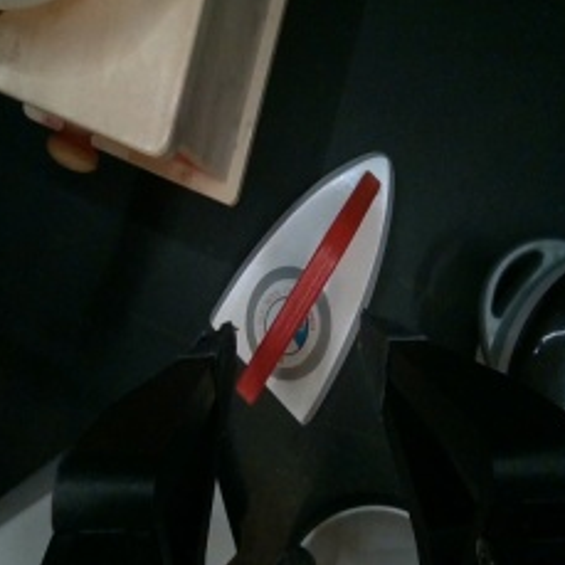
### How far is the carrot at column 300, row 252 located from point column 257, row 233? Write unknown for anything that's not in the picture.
unknown

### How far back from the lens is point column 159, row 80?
Approx. 131 millimetres

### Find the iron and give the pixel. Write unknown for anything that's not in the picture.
column 304, row 292

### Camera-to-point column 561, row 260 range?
Approx. 178 millimetres

